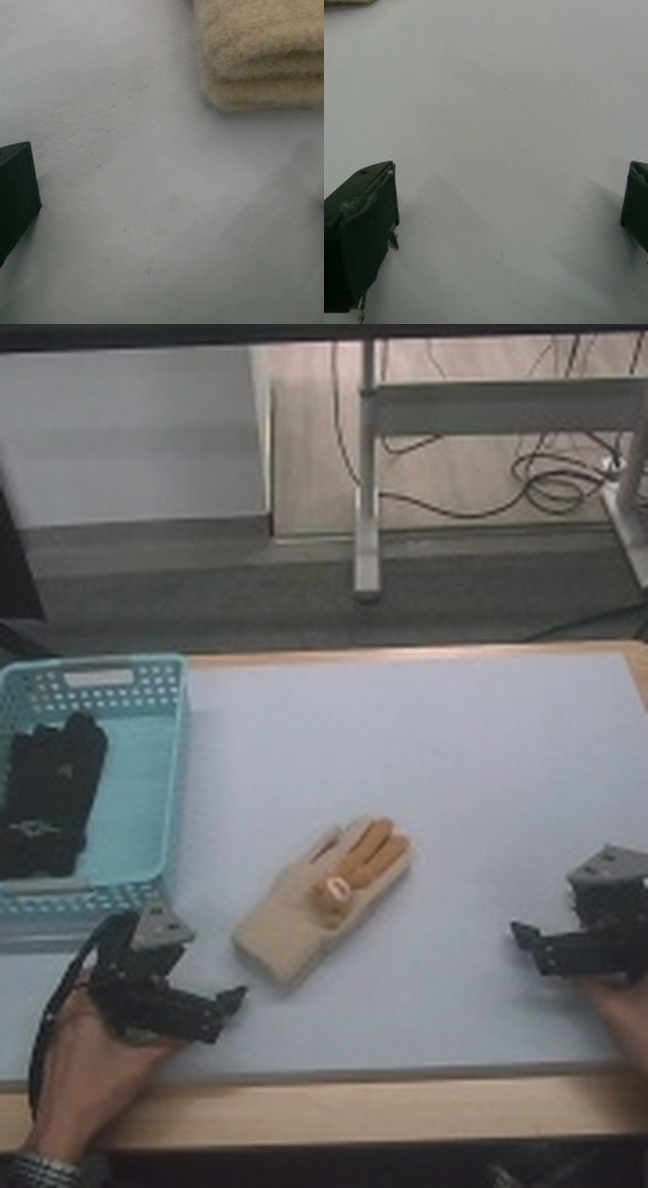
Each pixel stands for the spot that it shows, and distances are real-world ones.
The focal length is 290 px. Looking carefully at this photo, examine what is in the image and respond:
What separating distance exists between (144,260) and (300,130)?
74 millimetres

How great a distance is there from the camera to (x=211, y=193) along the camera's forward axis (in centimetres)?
9.9

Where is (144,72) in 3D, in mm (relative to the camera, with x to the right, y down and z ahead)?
(-7, -36, 118)

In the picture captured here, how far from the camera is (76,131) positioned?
0.107 m

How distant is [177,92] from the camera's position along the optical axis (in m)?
0.114

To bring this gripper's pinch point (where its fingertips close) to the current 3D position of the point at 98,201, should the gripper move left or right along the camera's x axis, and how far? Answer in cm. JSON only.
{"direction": "left", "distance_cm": 3.2}

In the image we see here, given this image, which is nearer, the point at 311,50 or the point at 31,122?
the point at 311,50

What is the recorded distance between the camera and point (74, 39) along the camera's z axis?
12.3cm

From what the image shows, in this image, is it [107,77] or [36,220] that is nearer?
[36,220]

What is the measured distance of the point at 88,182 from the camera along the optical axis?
9.9 cm

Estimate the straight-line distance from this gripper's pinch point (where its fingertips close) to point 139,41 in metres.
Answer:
0.058

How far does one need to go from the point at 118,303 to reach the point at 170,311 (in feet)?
0.051

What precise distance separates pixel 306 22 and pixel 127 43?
0.071 m

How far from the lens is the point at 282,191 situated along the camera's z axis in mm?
100

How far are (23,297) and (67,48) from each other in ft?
0.309

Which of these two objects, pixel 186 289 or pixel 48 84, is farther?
pixel 48 84

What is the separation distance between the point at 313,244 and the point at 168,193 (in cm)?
5.0

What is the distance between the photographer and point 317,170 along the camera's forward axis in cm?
10.3

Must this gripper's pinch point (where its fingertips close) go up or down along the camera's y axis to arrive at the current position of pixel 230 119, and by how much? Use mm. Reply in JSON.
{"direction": "up", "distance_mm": 18}

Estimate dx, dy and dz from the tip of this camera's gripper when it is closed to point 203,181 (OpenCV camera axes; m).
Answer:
(0.003, 0.005, -0.011)

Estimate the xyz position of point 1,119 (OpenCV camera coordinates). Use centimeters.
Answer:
(-5.9, -1.6, 10.8)

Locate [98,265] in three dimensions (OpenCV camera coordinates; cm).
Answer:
(-1.9, 3.1, 8.9)

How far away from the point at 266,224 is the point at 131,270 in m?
0.045

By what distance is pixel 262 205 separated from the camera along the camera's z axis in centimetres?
9.7

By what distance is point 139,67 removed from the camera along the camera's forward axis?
0.390ft
